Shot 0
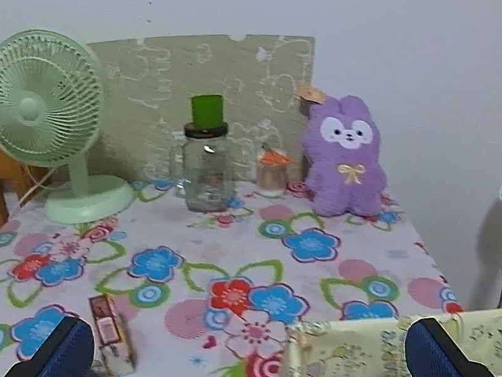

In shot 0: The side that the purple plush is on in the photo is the right.
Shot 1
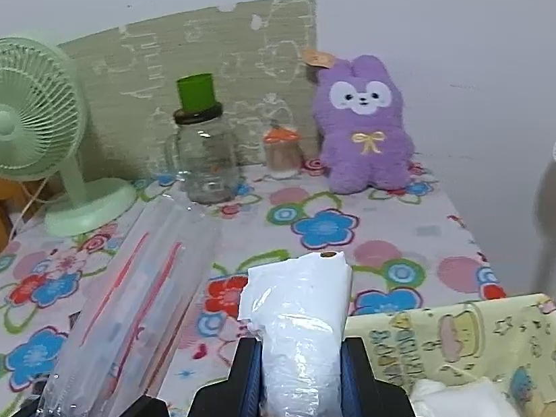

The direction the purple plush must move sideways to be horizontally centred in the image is left.
